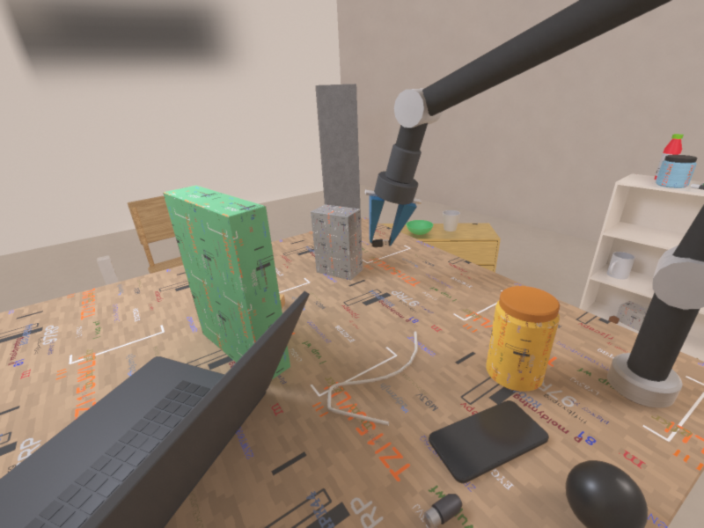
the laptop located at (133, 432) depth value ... 47 cm
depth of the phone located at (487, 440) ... 44 cm
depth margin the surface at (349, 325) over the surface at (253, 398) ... 22 cm
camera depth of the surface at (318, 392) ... 53 cm
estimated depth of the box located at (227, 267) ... 48 cm
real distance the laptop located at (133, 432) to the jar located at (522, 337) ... 53 cm
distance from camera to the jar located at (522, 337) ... 47 cm
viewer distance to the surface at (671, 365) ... 47 cm
